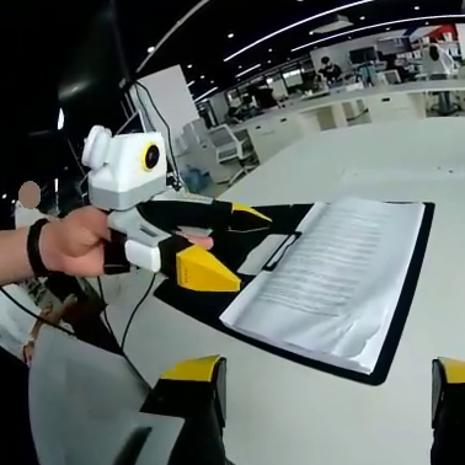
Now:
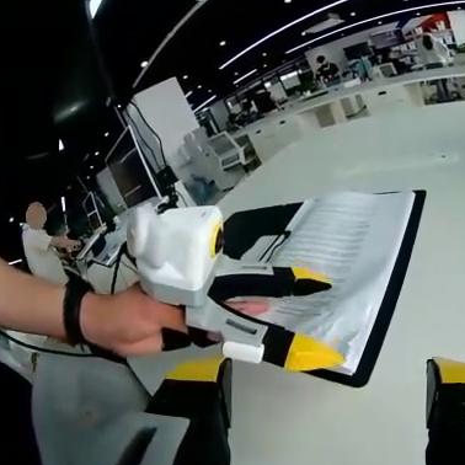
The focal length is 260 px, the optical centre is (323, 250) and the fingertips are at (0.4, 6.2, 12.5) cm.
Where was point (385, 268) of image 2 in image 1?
[399, 274]
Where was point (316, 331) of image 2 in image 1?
[335, 332]
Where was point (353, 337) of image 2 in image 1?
[370, 339]
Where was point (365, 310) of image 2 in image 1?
[382, 314]
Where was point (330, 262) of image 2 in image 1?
[344, 264]
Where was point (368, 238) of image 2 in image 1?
[381, 244]
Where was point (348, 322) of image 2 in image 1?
[365, 324]
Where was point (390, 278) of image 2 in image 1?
[404, 284]
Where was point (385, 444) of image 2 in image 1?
[400, 439]
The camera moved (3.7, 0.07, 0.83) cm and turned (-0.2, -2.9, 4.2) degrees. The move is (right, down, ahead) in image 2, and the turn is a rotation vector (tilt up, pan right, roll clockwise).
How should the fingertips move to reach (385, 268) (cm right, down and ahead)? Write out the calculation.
In image 1: (399, 274)
Lens distortion: small
With the camera's turn undone = (399, 274) rotated by (0.2, 2.9, -4.2) degrees = (415, 267)
Shift in x = 415 - 385 = 30 px
Pixels from centre = 415 - 323 = 92 px
Depth = (focal length × move right - pixels from centre × move ahead) / shift = (260 × 3.7 - 92 × 0.83) / 30 = (962 - 76.36) / 30 = 885.64 / 30 = 29.5 cm
Right of the camera = (x - centre x) × depth / focal length = (385 - 323) × 29.5 / 260 = 7.0 cm
Down from the camera = (y - centre y) × depth / focal length = (268 - 250) × 29.5 / 260 = 2.0 cm
Offset = (right, down, depth) - fingertips = (7.0, 2.0, 29.5) - (0.4, 6.2, 12.5) = (6.6, -4.2, 17.0) cm
Would the fingertips close on that exact spot? no
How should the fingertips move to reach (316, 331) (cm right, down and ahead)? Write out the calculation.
In image 1: (335, 332)
Lens distortion: small
With the camera's turn undone = (335, 332) rotated by (0.2, 2.9, -4.2) degrees = (354, 330)
Shift in x = 354 - 316 = 38 px
Pixels from centre = 354 - 323 = 31 px
Depth = (focal length × move right - pixels from centre × move ahead) / shift = (260 × 3.7 - 31 × 0.83) / 38 = (962 - 25.73) / 38 = 936.27 / 38 = 24.6 cm
Right of the camera ≈ -0.7 cm
Down from the camera ≈ 8.0 cm
Offset = (right, down, depth) - fingertips = (-0.7, 8.0, 24.6) - (0.4, 6.2, 12.5) = (-1.1, 1.8, 12.1) cm
Would the fingertips close on that exact spot? no
